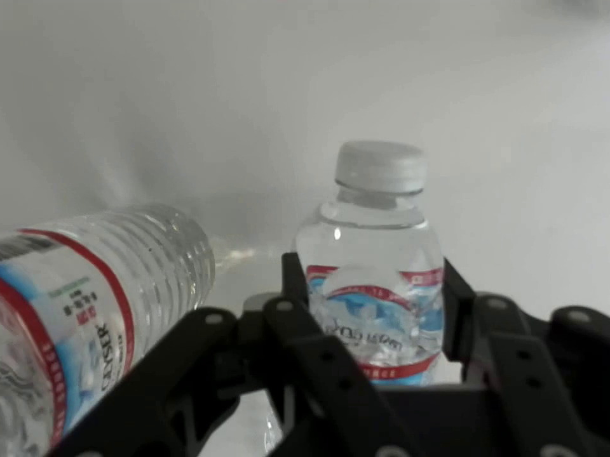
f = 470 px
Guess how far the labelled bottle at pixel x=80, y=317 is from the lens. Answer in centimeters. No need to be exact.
about 12 cm
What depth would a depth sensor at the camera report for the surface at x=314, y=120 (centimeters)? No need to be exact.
about 22 cm
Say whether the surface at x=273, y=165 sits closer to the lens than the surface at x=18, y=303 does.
nope
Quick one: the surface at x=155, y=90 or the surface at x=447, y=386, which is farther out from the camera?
the surface at x=155, y=90
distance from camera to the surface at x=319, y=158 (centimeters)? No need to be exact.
about 23 cm
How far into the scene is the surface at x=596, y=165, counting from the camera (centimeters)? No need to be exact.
about 22 cm
